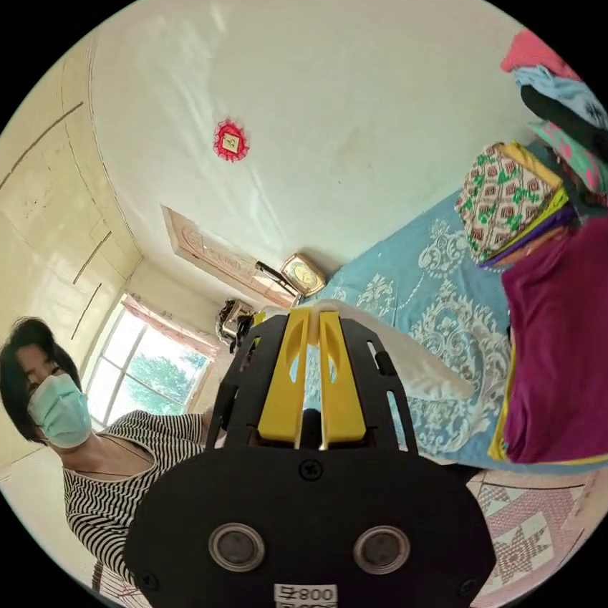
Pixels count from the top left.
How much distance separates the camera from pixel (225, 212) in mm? 1679 mm
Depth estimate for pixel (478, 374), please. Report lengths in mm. 402 mm
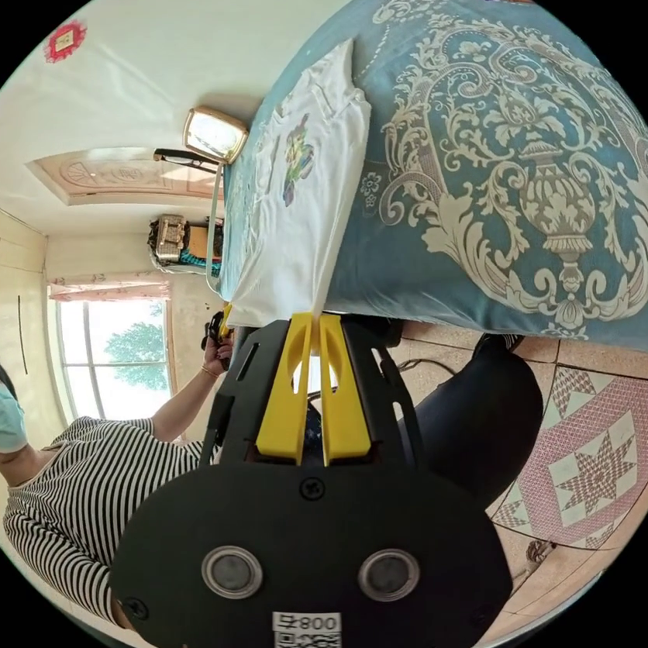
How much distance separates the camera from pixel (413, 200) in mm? 257 mm
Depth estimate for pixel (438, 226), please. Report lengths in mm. 229 mm
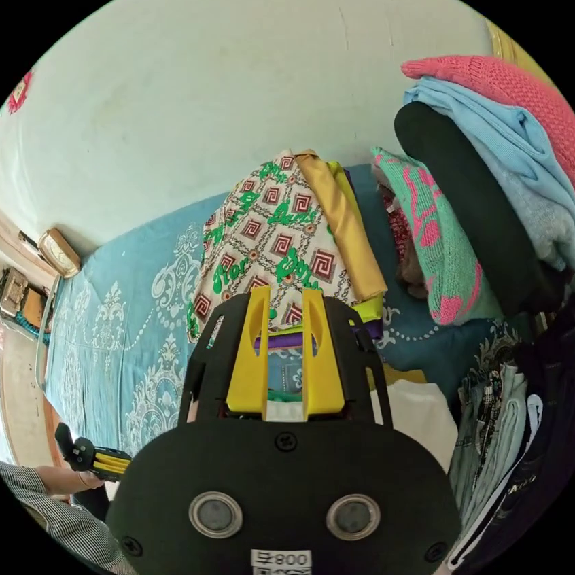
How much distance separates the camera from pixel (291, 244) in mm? 363 mm
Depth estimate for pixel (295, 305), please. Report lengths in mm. 308 mm
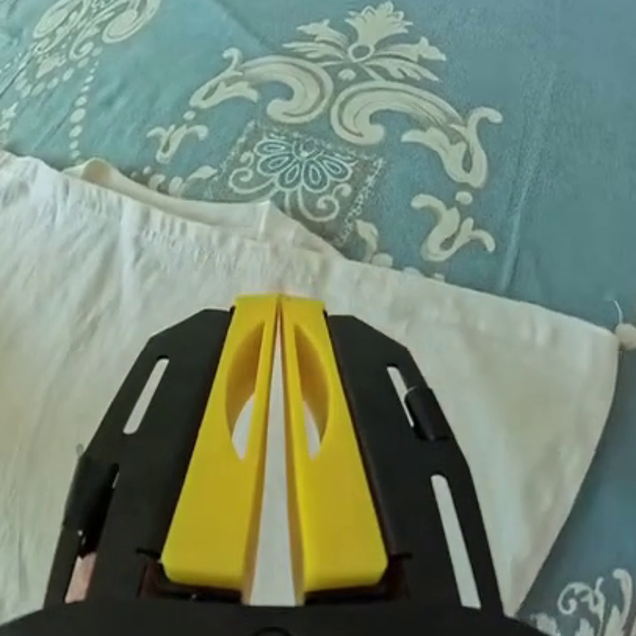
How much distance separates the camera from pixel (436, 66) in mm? 365 mm
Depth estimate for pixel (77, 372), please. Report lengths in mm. 320 mm
